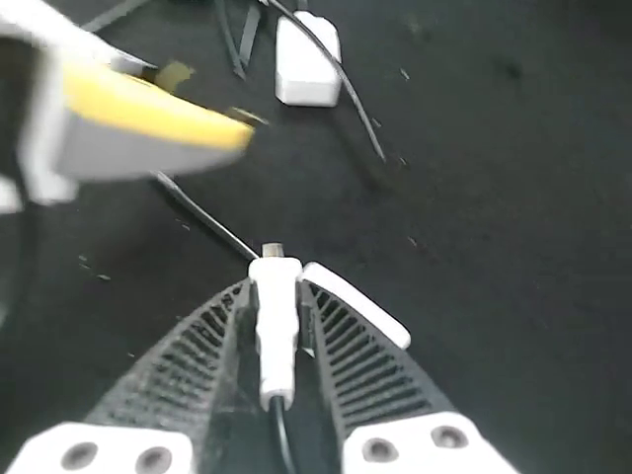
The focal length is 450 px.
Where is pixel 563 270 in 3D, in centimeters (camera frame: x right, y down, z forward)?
(11.7, 1.8, 20.9)

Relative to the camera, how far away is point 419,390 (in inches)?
3.39

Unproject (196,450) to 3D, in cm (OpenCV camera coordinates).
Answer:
(-1.9, 3.6, 7.3)

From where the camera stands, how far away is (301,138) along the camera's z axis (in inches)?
8.90

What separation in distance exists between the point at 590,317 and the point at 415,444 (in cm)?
16.6

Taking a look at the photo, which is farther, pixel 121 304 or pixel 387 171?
pixel 387 171

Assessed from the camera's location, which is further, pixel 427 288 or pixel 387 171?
pixel 387 171

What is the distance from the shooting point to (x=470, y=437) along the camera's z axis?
0.07 meters

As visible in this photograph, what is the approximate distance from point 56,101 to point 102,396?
0.401 ft

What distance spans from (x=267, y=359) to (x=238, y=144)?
0.07 meters

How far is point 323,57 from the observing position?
22.2cm

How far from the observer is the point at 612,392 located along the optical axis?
0.615ft

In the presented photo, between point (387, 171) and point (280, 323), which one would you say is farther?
point (387, 171)

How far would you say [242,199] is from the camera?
0.688ft

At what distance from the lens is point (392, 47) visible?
25.8 centimetres

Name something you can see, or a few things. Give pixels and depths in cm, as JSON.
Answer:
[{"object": "socket", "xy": [307, 59], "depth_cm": 22.1}, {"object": "white plug", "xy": [277, 331], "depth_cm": 11.5}]

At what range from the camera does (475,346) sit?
0.627 ft

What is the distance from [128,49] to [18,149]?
16.8cm
